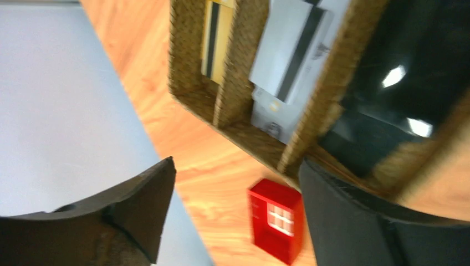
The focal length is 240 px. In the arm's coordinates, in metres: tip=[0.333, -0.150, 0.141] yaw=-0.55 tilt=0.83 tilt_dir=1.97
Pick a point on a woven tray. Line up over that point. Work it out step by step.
Woven tray: pixel (219, 103)
Where the gripper would land: (290, 131)
Gap right in the picture ≈ -0.079 m
Gap up in the picture ≈ 0.005 m
Picture right, in the arm's axes = (cos(yaw), sin(yaw)) = (cos(-0.55), sin(-0.55)) = (0.853, -0.523)
Picture up, in the arm's axes = (-sin(yaw), cos(yaw)) = (0.523, 0.853)
Move = gap right × picture right + gap up × picture up = -0.079 × (0.853, -0.523) + 0.005 × (0.523, 0.853) = (-0.065, 0.046) m
Target = tip + move = (0.333, -0.150) + (-0.065, 0.046) = (0.268, -0.104) m
Length of the move = √((-0.065)² + 0.046²) = 0.080 m
Lined up already (within 0.02 m)? 0.080 ≥ 0.02, so no
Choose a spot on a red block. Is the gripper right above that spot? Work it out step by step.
Red block: pixel (266, 193)
Where the gripper would land: (290, 131)
Gap right in the picture ≈ -0.041 m
Gap up in the picture ≈ -0.109 m
Picture right, in the arm's axes = (cos(yaw), sin(yaw)) = (cos(-0.55), sin(-0.55)) = (0.853, -0.523)
Picture up, in the arm's axes = (-sin(yaw), cos(yaw)) = (0.523, 0.853)
Move = gap right × picture right + gap up × picture up = -0.041 × (0.853, -0.523) + (-0.109) × (0.523, 0.853) = (-0.092, -0.072) m
Target = tip + move = (0.333, -0.150) + (-0.092, -0.072) = (0.241, -0.222) m
Length of the move = √((-0.092)² + (-0.072)²) = 0.117 m
Lined up (within 0.02 m)? 0.117 ≥ 0.02, so no
